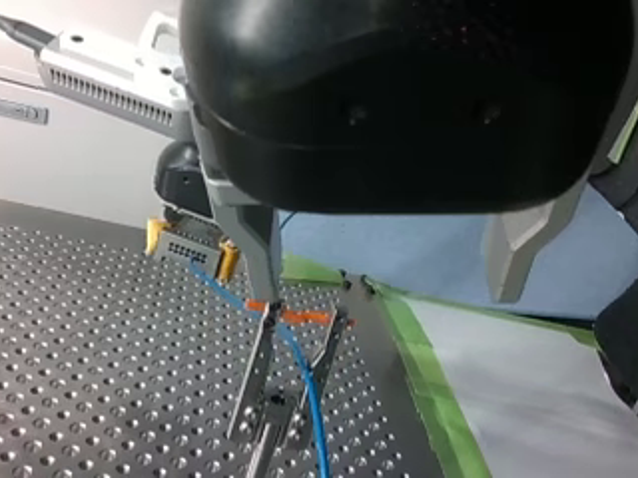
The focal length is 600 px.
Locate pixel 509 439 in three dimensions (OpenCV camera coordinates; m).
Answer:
(0.156, 0.164, 0.489)

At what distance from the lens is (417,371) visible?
54.7cm

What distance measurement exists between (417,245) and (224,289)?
0.34 meters

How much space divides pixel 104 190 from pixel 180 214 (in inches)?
28.94

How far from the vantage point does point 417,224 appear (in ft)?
2.88

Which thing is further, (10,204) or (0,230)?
(10,204)

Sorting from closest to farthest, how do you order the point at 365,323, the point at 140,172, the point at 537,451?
the point at 537,451 → the point at 365,323 → the point at 140,172

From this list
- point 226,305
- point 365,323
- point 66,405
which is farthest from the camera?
point 365,323

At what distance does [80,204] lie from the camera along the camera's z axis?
1.10 meters

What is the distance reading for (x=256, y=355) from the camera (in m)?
0.22

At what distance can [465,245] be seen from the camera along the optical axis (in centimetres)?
87.2

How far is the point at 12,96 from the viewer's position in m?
1.03

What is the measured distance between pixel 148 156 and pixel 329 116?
3.496 feet

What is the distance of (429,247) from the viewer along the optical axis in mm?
838

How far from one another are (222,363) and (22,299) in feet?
0.53

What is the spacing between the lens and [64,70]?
0.999 ft

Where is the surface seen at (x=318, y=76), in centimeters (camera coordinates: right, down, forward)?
(0.0, -2.0, 7.6)

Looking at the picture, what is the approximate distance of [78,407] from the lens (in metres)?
0.39

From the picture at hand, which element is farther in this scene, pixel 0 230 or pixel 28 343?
pixel 0 230

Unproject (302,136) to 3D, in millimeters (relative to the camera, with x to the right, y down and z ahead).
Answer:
(-2, -14, 82)

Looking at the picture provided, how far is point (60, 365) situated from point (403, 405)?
0.26 meters

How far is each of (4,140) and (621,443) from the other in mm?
1012
